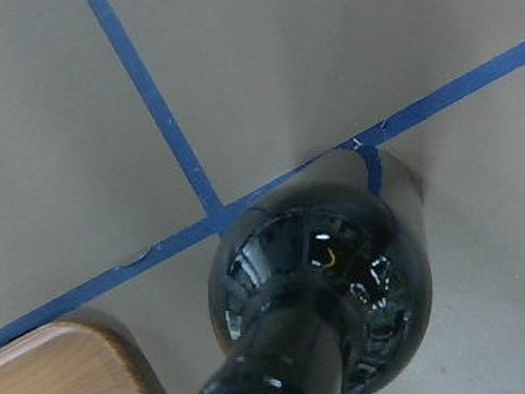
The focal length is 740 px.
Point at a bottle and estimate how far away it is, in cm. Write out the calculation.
Location: (320, 269)
Edge pixels: (214, 265), (377, 389)
Apparent size = sqrt((377 - 214)**2 + (389 - 265)**2) = 205 px
True size ~ 6.4 cm
Distance = focal length * true size / apparent size = 740 * 6.4 / 205 = 23.1 cm
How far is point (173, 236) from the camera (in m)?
0.397
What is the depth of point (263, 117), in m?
0.381
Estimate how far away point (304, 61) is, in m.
0.374
